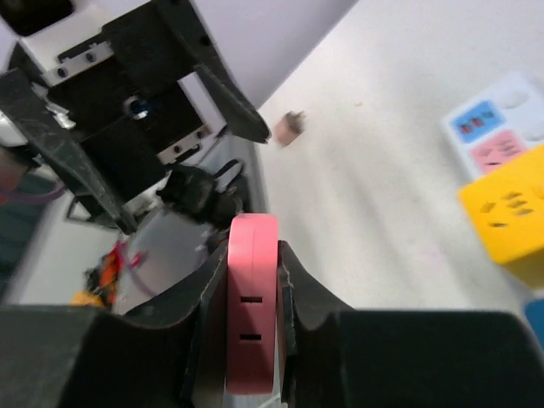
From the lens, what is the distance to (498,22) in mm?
375

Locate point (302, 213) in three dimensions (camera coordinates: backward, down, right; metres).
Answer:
(-0.492, 0.014, 0.044)

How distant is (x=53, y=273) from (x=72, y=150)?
2.093 meters

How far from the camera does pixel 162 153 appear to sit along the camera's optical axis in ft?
0.810

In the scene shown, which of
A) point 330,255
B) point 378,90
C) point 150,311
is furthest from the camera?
point 378,90

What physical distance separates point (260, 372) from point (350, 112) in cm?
45.7

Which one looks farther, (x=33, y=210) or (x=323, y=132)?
(x=33, y=210)

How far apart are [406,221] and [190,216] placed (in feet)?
1.067

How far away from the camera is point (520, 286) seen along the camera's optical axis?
0.841 feet

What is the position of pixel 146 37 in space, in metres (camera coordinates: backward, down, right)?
(-0.224, -0.110, -0.083)

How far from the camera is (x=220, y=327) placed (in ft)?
0.278

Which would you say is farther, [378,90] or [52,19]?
[378,90]

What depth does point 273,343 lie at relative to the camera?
10.7cm

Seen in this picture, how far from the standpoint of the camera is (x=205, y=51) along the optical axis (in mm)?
213

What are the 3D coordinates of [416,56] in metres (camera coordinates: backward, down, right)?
(-0.451, -0.196, 0.191)

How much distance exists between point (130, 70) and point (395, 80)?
36.2 centimetres

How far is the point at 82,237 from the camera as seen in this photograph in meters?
1.895

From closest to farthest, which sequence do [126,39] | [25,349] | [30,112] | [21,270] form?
[25,349] < [30,112] < [126,39] < [21,270]

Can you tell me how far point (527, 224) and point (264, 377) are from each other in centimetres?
17.5

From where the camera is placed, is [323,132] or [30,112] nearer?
[30,112]

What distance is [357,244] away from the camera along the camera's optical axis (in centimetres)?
39.3

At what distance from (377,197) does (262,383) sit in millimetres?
326

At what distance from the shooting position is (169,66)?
233 millimetres
